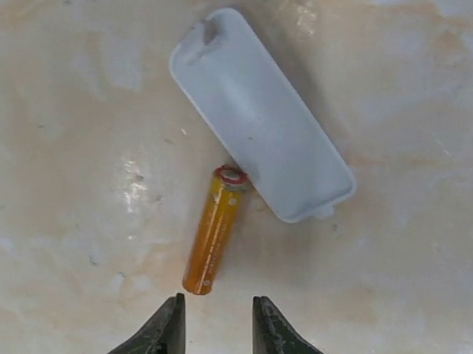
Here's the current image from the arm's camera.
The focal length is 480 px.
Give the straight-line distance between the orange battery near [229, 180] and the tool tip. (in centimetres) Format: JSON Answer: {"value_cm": 3.9}
